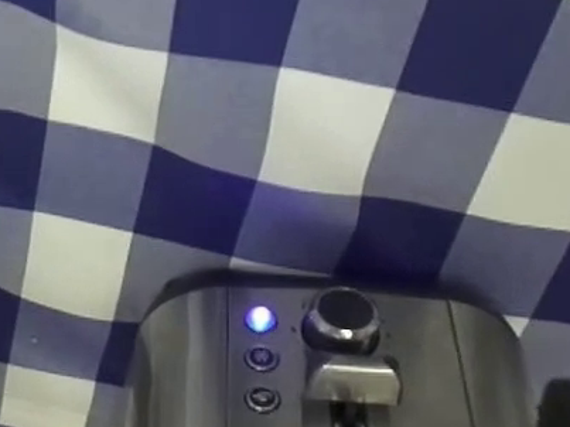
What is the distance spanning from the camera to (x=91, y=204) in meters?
0.398

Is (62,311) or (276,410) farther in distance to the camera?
(62,311)

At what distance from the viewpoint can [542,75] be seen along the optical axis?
375mm

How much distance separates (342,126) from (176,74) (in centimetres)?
6.2

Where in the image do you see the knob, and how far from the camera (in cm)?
(344,318), 37.2 cm

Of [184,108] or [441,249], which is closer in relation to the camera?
[184,108]

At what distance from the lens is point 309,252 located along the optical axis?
413 millimetres

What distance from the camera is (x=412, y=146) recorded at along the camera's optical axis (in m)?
0.387

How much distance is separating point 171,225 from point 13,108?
7.7cm

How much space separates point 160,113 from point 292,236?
7.2cm

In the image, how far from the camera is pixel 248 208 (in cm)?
40.0

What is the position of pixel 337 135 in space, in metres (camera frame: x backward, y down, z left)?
(-0.384, -0.027, -0.017)

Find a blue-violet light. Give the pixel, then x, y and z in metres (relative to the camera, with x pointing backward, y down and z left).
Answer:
(260, 318), at (-0.383, 0.038, 0.009)

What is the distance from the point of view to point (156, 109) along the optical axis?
37.5 centimetres

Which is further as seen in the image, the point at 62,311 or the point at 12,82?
the point at 62,311

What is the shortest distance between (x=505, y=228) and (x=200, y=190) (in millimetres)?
112

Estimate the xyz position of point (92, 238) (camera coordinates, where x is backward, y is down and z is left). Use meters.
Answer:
(-0.407, 0.009, 0.076)

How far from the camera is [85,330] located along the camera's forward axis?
43.5 cm

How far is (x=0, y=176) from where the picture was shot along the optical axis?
389 mm
